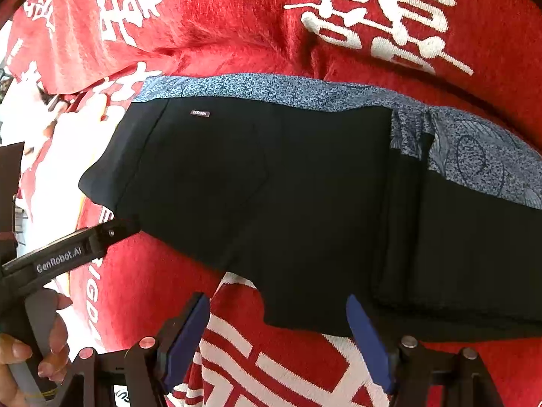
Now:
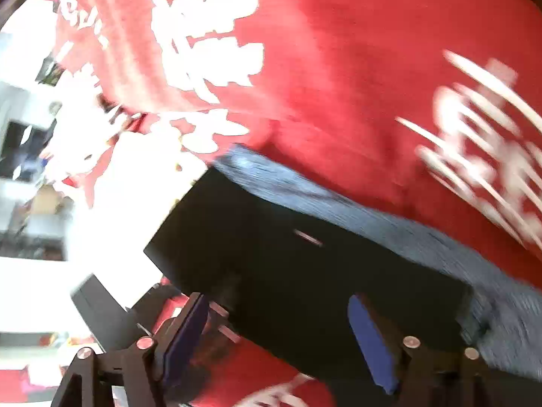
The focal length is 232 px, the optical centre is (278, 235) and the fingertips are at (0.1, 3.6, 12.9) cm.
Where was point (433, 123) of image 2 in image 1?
out of view
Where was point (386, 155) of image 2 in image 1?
[279, 40]
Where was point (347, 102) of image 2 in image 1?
out of view
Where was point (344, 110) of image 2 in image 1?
[230, 3]
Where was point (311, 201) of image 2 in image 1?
[204, 81]
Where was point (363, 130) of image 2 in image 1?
[253, 21]
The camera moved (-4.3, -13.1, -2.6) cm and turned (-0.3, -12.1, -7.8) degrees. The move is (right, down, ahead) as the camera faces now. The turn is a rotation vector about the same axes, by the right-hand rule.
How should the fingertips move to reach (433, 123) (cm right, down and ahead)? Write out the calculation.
Match in image 1: out of view, so can't triangulate
Estimated depth ≈ 14.4 cm
Right of the camera ≈ 12.9 cm
Down from the camera ≈ -9.4 cm
From the fingertips = (right, down, depth) - fingertips = (12.9, -9.4, 14.4) - (0.1, 3.6, 12.9) = (12.8, -13.0, 1.5) cm
Between the fingers? no
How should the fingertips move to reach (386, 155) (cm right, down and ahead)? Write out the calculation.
Match in image 1: (279, 40)
Lens distortion: too large to triangulate
Estimated depth ≈ 19.0 cm
Right of the camera ≈ 10.1 cm
Down from the camera ≈ -7.5 cm
From the fingertips = (right, down, depth) - fingertips = (10.1, -7.5, 19.0) - (0.1, 3.6, 12.9) = (10.0, -11.1, 6.1) cm
Between the fingers? no
